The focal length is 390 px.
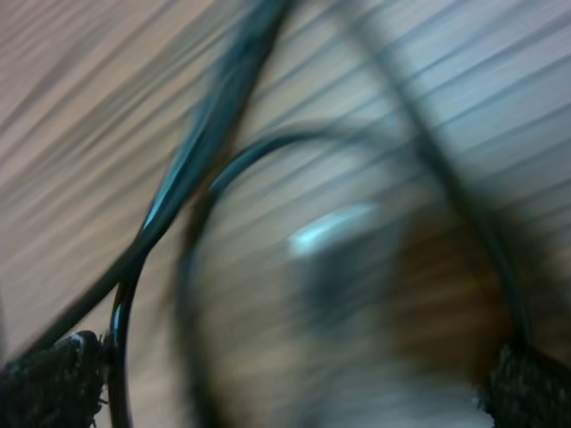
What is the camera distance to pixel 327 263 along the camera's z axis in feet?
0.357

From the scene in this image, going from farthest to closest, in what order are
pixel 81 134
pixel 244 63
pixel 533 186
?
pixel 81 134
pixel 244 63
pixel 533 186

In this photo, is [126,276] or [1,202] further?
[1,202]

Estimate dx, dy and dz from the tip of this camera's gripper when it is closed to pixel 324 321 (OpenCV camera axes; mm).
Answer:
(7, -4, 15)

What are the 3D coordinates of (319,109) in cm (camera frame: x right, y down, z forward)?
(1.0, -2.9, 10.8)

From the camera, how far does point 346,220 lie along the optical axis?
0.349 feet

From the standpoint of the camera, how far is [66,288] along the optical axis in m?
0.144

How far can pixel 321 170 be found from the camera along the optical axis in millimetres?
108

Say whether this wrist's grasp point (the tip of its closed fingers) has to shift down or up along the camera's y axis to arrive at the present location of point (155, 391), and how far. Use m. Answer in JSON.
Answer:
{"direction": "down", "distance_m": 0.026}

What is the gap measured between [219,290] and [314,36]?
0.264 feet

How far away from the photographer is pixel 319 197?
109 mm

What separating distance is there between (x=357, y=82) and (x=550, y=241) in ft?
0.206

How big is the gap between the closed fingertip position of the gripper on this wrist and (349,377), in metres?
0.022

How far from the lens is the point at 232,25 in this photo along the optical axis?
117 millimetres

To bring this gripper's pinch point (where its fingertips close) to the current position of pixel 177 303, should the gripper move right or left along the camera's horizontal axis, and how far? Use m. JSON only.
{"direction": "left", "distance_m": 0.039}

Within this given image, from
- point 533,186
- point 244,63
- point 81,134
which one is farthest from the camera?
point 81,134

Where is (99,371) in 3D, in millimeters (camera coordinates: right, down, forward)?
(-42, 36, 90)

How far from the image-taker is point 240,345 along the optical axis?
0.392ft

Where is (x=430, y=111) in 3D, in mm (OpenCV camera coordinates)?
(37, -27, 98)

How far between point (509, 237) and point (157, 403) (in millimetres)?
121

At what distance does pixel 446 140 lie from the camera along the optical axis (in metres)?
0.096

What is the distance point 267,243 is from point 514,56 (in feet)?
0.266

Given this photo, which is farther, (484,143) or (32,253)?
(32,253)

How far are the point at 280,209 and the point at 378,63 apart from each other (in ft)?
0.160

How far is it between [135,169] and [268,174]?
48mm

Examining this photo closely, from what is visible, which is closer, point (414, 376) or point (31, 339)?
point (414, 376)

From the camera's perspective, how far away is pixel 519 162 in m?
0.091
